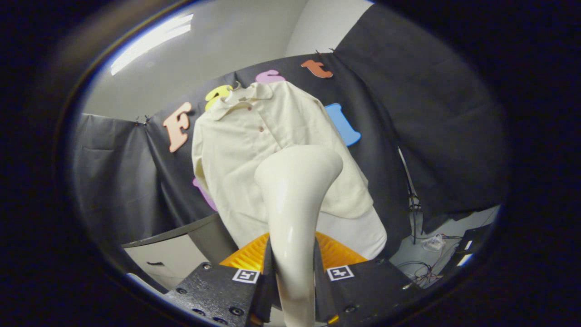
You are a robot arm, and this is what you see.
Where in the image do you see a cream short-sleeved shirt, and how far from the camera (in metres)? (254, 145), 0.385 meters
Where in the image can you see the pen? The camera can't see the pen from here.
At what distance from the camera does pixel (350, 146) appear? Pixel (350, 146) sits 0.786 meters from the camera.
Find the cream garment steamer. Give the pixel, then the depth in metres. (292, 204), 0.113 meters
Checking: how far is pixel (349, 232) from my camera right now? The distance from the camera to pixel (349, 232) is 0.331 meters.
